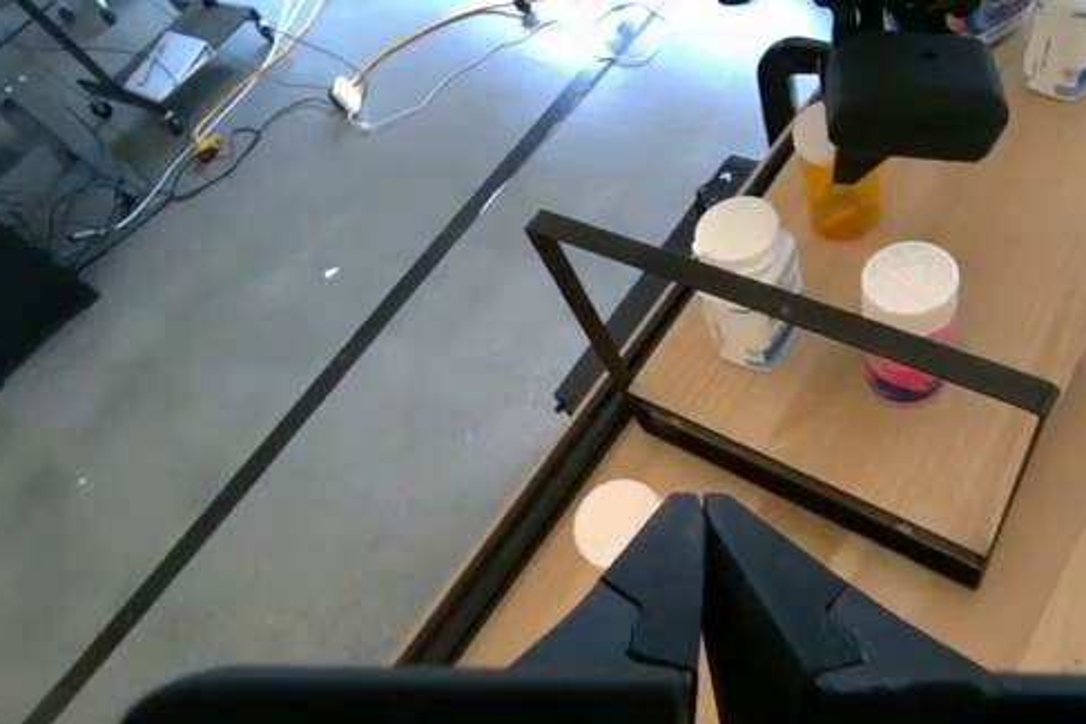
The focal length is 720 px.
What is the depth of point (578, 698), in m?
0.04
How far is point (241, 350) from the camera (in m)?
1.85
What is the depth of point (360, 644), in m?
1.30
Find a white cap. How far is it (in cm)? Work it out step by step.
Location: (908, 275)
Edge pixels: (861, 288), (957, 288)
Size in pixels = 957 - 861 = 96 px
Real size ≈ 3.7 cm
Depth = focal length · real size / size in pixels = 720 · 3.7 / 96 = 27.8 cm
